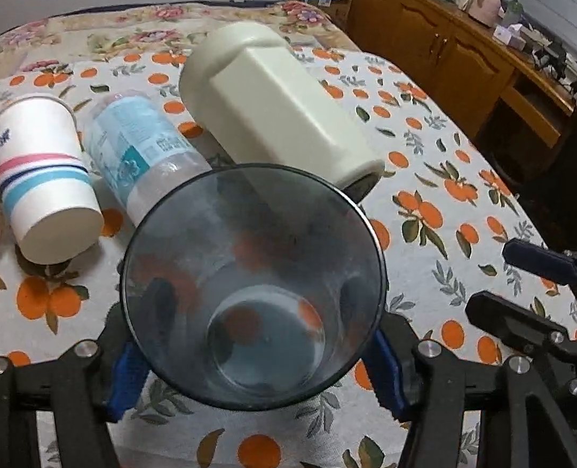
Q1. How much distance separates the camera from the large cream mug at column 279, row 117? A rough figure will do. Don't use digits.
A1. Seventeen centimetres

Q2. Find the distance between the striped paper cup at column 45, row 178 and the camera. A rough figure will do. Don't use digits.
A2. Thirteen centimetres

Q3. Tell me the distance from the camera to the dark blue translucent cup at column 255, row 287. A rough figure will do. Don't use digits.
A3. Thirteen centimetres

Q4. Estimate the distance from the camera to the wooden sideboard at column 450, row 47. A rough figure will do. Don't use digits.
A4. One hundred seventeen centimetres

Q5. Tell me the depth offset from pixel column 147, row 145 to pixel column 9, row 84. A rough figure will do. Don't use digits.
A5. Seven centimetres

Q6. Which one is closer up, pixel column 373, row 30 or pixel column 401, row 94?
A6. Pixel column 401, row 94

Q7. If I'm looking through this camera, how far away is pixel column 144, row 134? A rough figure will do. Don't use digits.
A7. Sixteen centimetres

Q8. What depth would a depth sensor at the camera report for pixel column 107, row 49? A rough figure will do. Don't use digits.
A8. Seventy-seven centimetres

